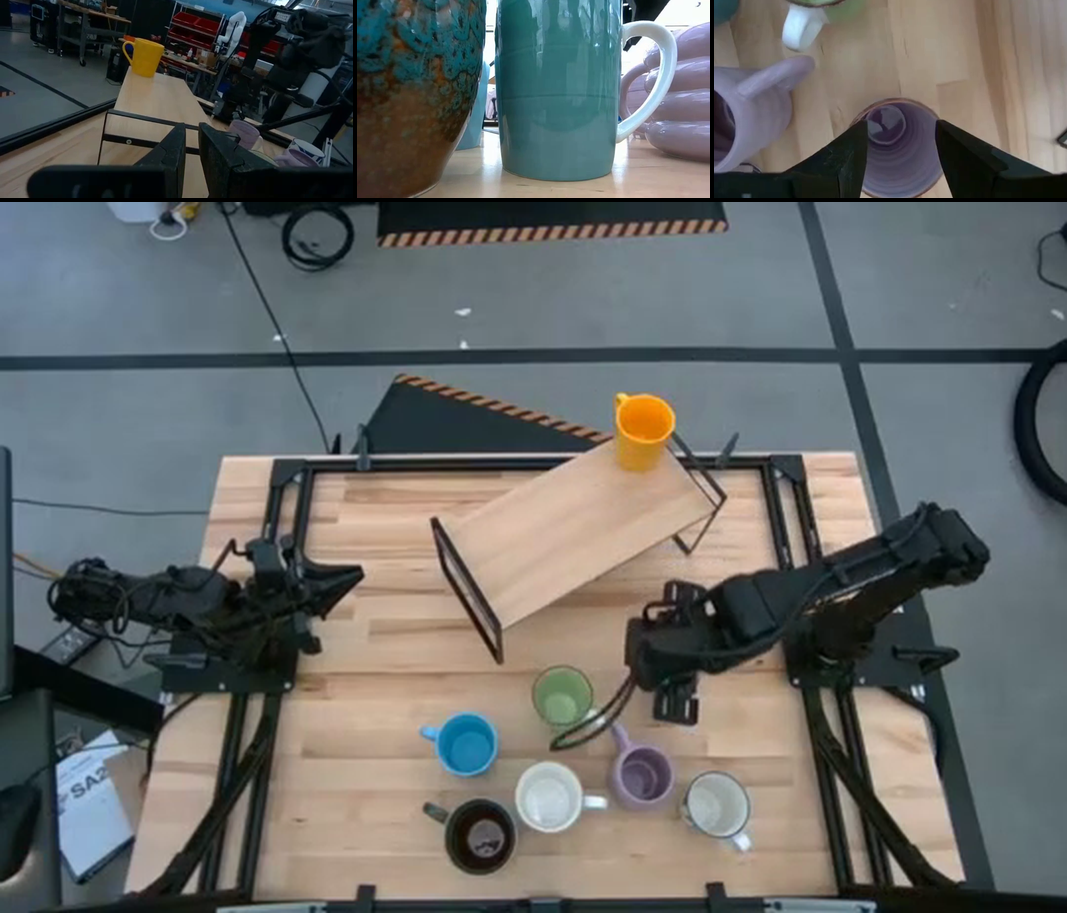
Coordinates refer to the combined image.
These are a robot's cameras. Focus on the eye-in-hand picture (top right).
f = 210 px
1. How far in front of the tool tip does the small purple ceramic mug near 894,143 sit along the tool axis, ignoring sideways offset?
Around 124mm to go.
